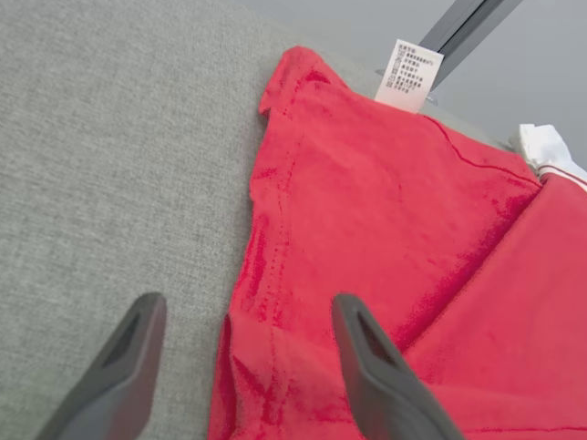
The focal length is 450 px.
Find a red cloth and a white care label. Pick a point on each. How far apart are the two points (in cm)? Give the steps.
Red cloth: pixel (544, 312), depth ~ 22.5 cm
White care label: pixel (411, 71), depth ~ 22.8 cm
Offset across the image ~ 14.1 cm
Depth offset = 22.8 - 22.5 = 0.3 cm
Distance = sqrt(offset across the image**2 + depth offset**2) = sqrt(14.1**2 + 0.3**2) = 14.1 cm
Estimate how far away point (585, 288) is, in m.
0.251
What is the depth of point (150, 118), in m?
0.173
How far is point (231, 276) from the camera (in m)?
0.153
